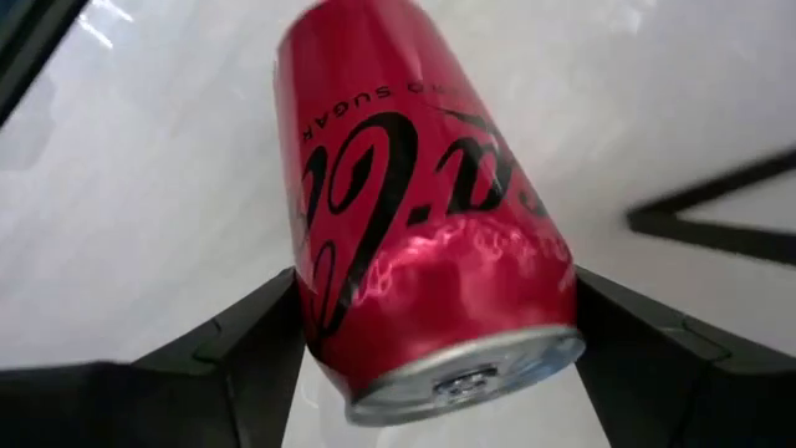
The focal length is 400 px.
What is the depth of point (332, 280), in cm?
8.3
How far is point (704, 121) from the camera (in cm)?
19.2
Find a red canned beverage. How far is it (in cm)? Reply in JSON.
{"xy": [416, 224], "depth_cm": 7.9}
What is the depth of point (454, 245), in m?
0.077
